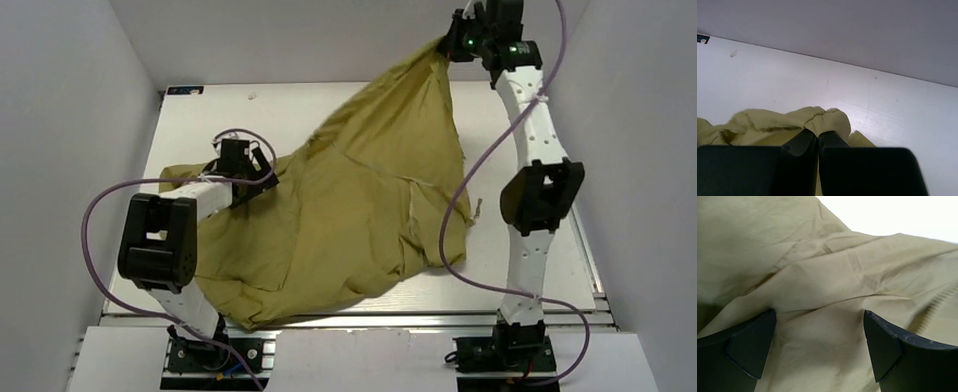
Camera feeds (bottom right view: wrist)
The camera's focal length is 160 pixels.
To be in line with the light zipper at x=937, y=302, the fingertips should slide 13.3 cm to the right.
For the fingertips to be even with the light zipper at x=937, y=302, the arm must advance 2.7 cm.
